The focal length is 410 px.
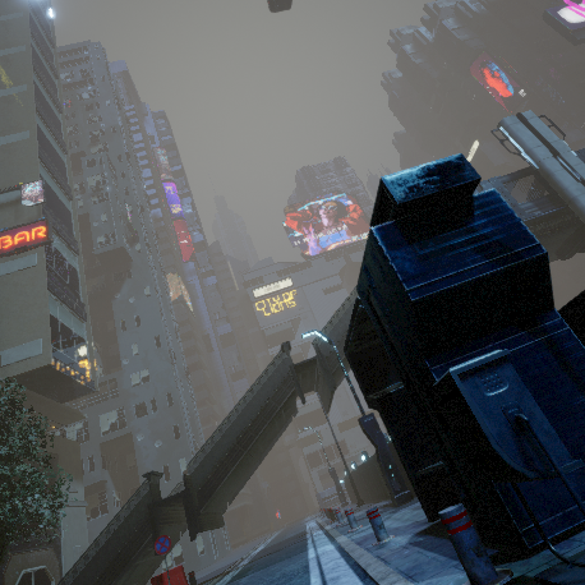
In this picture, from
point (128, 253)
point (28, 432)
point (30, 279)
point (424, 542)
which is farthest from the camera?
point (128, 253)

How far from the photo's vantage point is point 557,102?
66.4 m

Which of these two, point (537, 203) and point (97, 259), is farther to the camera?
point (97, 259)

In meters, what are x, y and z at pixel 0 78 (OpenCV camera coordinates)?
(-24.74, -18.23, 33.79)

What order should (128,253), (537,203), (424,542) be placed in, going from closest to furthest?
(424,542), (537,203), (128,253)

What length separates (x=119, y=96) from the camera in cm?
6788

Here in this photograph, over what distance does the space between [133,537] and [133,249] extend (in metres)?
35.9

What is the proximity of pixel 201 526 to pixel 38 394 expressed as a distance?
1540 cm

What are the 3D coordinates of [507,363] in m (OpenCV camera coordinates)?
(1.67, 0.54, 3.20)

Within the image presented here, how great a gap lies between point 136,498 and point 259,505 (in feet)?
188

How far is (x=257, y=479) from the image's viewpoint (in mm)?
70292

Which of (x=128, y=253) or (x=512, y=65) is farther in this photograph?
(x=512, y=65)

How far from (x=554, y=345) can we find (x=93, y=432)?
4074 centimetres

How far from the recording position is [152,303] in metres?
43.3

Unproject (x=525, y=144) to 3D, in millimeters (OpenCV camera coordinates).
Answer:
(12795, -8135, 21853)

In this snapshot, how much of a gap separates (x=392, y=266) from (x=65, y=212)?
35056 millimetres

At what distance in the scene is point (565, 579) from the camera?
2.79 meters

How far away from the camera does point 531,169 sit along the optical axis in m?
22.5

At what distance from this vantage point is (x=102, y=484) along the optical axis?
122ft

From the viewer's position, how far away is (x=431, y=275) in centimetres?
451

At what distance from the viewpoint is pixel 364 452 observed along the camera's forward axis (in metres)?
23.1

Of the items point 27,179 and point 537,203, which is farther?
point 27,179

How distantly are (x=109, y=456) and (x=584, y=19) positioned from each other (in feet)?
233
